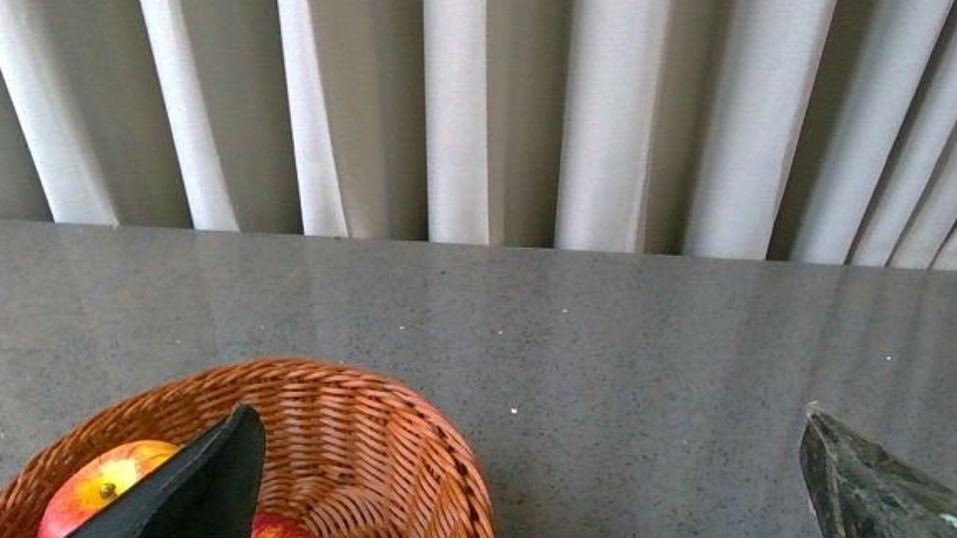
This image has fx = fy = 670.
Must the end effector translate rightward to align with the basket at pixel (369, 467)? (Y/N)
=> N
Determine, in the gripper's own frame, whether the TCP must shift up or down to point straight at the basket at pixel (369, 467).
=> down
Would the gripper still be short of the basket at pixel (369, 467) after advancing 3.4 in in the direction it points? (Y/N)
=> Y
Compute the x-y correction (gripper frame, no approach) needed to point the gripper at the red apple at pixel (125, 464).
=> 17.3 cm left, then 16.2 cm down
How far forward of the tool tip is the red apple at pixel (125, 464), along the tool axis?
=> 15.6 cm
